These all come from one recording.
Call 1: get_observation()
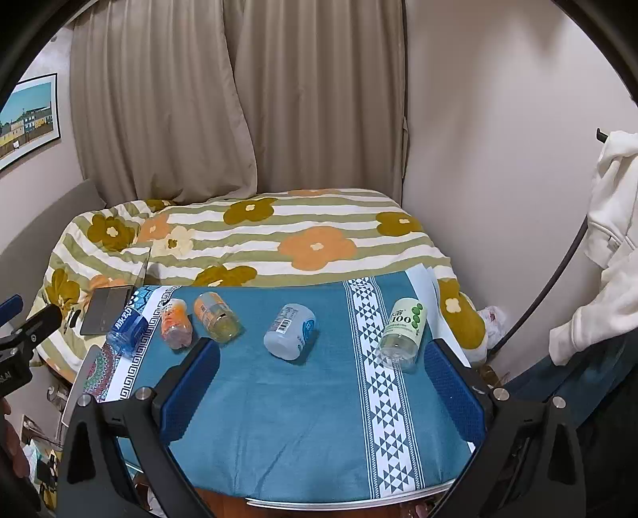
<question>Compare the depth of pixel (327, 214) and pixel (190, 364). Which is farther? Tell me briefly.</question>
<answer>That's pixel (327, 214).</answer>
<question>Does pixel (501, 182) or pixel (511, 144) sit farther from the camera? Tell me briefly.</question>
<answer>Pixel (501, 182) is further.</answer>
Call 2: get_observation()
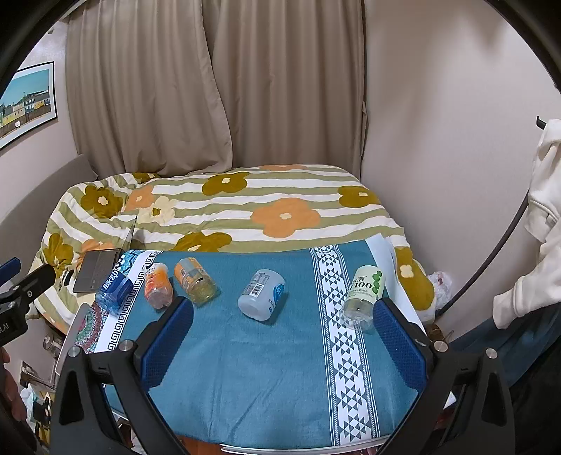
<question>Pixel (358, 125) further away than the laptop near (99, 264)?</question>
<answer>Yes</answer>
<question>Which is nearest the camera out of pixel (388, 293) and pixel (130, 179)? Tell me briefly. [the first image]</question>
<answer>Closer: pixel (388, 293)</answer>
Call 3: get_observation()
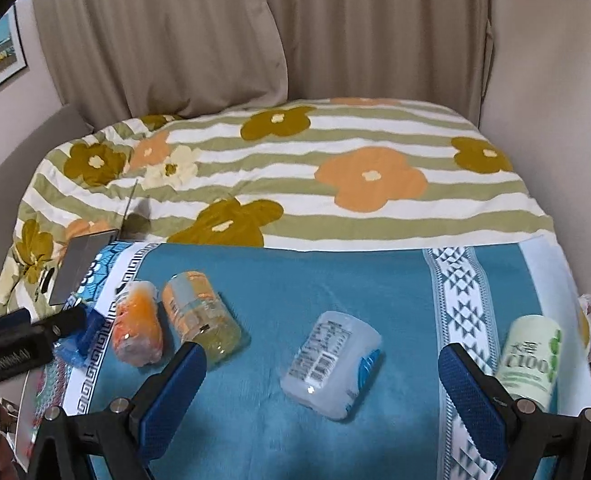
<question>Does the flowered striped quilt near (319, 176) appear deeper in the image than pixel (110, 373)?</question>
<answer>Yes</answer>
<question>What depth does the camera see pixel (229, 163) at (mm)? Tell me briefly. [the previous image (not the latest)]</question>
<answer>About 1304 millimetres from the camera.</answer>
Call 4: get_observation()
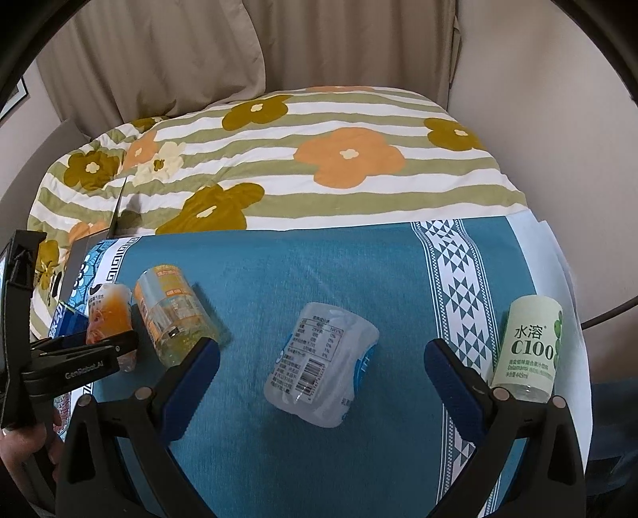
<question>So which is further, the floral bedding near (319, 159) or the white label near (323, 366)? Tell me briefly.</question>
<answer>The floral bedding is more distant.</answer>
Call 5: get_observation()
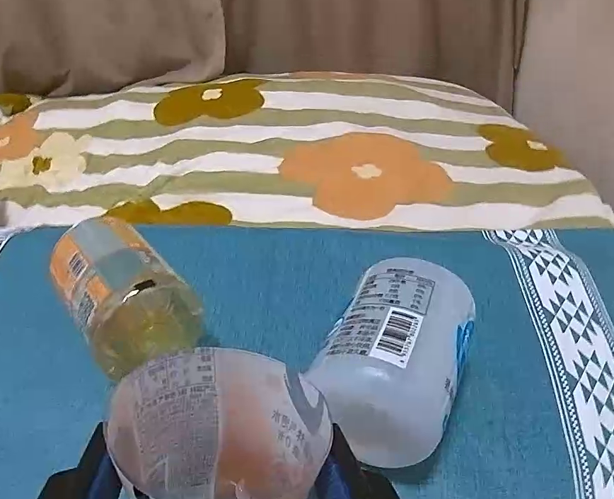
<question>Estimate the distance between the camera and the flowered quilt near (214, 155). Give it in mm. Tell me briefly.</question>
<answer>The flowered quilt near (214, 155) sits about 781 millimetres away.</answer>
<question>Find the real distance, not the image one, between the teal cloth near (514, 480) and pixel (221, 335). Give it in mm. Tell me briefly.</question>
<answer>Roughly 169 millimetres in a straight line.</answer>
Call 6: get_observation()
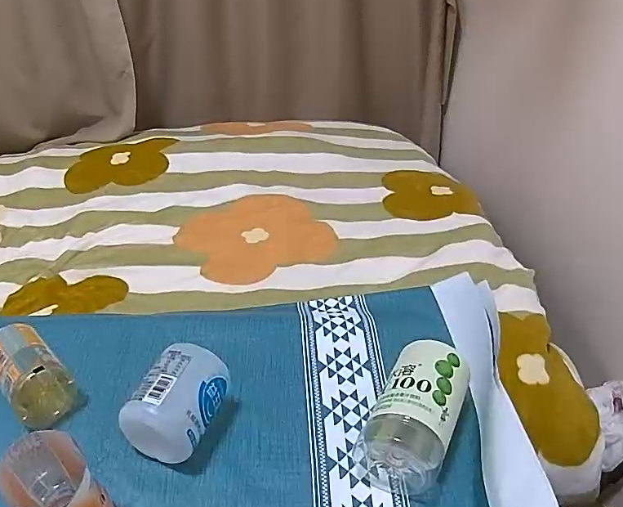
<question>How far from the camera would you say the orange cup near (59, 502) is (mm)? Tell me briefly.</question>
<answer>The orange cup near (59, 502) sits about 232 millimetres away.</answer>
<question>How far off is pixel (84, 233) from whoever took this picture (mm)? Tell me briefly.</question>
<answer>It's roughly 931 millimetres from the lens.</answer>
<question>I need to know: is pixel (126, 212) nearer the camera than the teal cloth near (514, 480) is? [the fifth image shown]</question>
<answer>No</answer>
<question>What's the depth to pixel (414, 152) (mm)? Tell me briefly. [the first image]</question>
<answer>About 1262 millimetres from the camera.</answer>
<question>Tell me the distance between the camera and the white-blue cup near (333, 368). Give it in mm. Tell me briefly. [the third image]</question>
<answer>The depth is 181 millimetres.</answer>
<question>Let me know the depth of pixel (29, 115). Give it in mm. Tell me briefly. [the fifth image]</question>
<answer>About 1009 millimetres.</answer>
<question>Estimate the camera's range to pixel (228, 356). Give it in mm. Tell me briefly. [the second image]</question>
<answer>I'd say 304 millimetres.</answer>
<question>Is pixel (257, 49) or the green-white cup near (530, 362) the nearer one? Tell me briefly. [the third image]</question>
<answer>The green-white cup near (530, 362).</answer>
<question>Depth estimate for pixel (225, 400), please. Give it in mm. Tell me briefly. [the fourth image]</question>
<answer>Estimated at 182 millimetres.</answer>
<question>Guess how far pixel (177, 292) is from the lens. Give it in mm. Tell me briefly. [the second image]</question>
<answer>That's 404 millimetres.</answer>
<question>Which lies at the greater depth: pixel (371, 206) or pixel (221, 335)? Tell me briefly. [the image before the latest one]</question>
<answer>Pixel (371, 206) is further away.</answer>
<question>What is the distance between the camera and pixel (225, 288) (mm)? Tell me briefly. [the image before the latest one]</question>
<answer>255 millimetres or so.</answer>
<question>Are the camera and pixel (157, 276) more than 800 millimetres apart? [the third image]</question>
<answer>No</answer>
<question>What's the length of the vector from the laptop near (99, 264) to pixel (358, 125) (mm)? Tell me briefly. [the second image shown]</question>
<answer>Close to 1722 millimetres.</answer>
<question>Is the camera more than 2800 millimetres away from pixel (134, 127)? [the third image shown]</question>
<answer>No</answer>
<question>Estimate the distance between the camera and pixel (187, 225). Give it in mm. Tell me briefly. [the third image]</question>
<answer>701 millimetres or so.</answer>
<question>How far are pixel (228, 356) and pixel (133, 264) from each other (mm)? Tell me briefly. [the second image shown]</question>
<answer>Around 364 millimetres, point to point.</answer>
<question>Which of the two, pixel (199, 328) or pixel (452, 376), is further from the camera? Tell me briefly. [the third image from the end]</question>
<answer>Pixel (199, 328) is the farther one.</answer>
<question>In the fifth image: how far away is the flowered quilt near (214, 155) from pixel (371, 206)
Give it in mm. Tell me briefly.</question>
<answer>Just about 311 millimetres.</answer>
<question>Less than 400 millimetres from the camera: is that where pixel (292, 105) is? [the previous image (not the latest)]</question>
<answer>No</answer>
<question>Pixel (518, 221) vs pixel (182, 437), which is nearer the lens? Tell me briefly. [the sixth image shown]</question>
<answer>It's pixel (182, 437).</answer>
